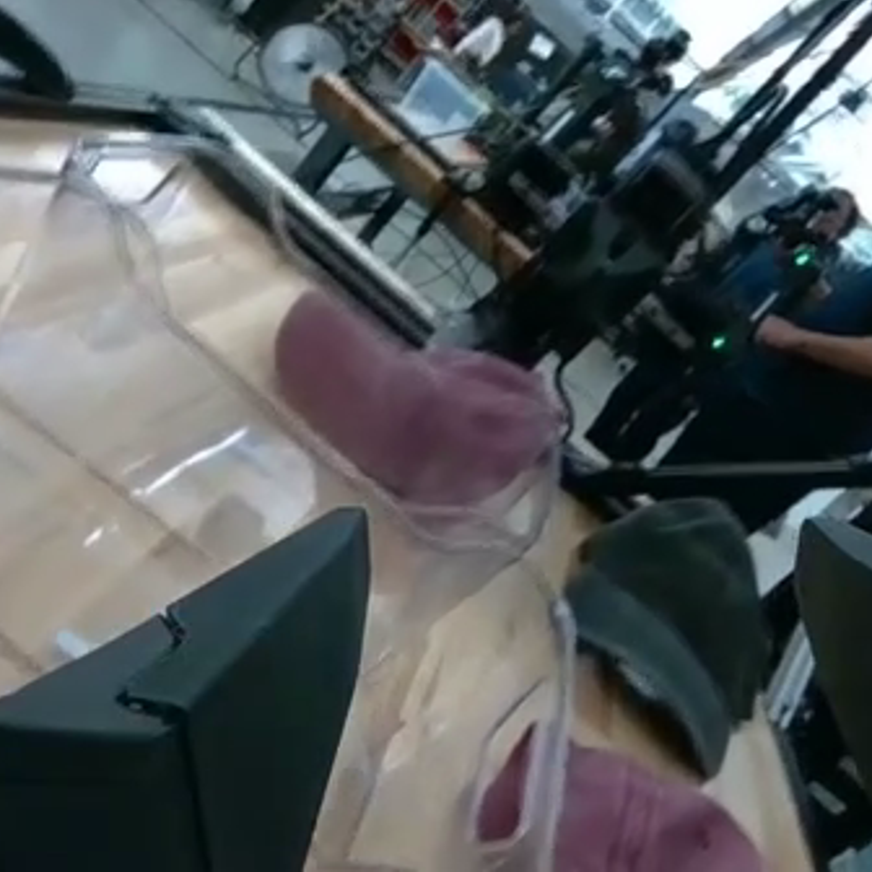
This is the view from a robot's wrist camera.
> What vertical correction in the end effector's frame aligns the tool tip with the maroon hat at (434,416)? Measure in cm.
Down: 13.5 centimetres.
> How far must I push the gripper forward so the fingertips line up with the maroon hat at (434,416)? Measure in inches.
16.6 inches.
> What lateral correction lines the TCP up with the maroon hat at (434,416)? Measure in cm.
Left: 7.4 centimetres.
